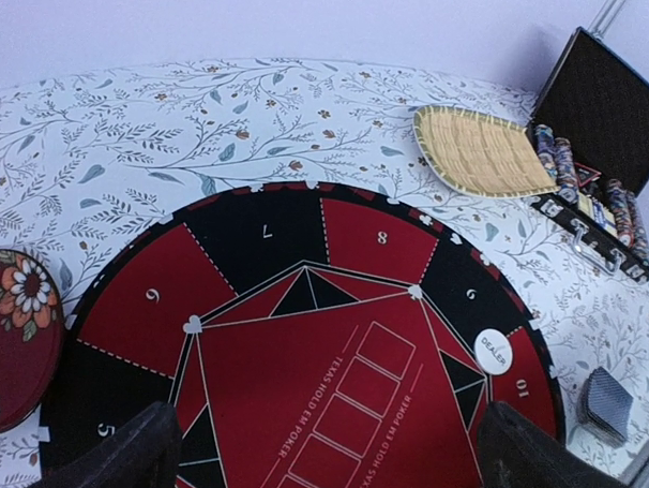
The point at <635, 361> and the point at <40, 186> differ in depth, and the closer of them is the point at <40, 186>.
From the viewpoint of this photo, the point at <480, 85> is 0.642 m away.
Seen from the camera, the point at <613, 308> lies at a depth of 0.410 m.
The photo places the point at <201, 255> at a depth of 0.305 m.
